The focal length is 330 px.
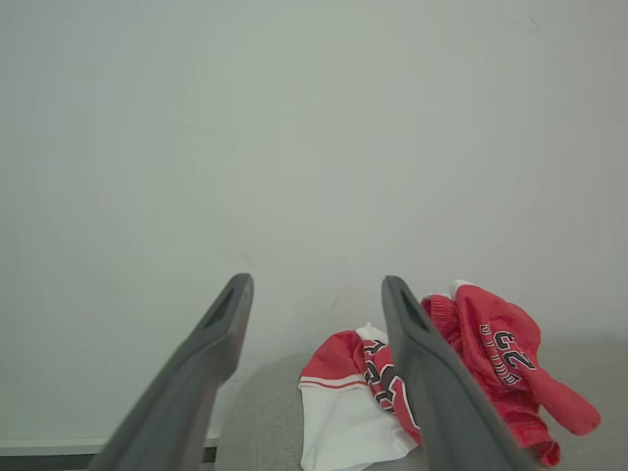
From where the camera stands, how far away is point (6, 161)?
422 millimetres

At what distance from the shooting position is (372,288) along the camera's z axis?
1.883 ft

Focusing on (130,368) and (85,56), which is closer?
(85,56)

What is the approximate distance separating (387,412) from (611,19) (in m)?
0.708

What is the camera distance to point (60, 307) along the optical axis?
19.00 inches

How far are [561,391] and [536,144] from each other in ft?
1.559

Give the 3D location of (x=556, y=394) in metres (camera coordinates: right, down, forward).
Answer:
(0.178, 0.116, 0.222)

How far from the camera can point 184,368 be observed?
0.070m

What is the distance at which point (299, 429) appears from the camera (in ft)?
1.008

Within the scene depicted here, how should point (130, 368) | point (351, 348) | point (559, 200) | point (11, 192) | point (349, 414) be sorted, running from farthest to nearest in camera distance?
point (559, 200)
point (130, 368)
point (11, 192)
point (351, 348)
point (349, 414)

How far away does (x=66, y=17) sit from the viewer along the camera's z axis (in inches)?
15.63

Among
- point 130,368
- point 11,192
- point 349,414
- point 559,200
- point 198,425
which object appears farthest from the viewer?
point 559,200

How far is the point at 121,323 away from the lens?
507mm

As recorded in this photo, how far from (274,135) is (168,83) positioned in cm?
14.8

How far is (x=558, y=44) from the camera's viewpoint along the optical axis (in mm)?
518

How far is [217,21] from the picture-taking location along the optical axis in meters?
0.429

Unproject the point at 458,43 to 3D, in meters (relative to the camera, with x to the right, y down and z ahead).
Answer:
(0.210, -0.282, 0.490)

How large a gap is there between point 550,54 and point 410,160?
0.282m

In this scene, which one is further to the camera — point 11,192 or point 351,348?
point 11,192

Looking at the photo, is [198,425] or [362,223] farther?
[362,223]

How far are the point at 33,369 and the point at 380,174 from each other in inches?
24.91

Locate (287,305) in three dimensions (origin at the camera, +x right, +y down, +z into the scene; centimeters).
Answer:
(-4.8, 12.0, 55.2)

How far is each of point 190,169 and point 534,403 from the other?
0.476 meters
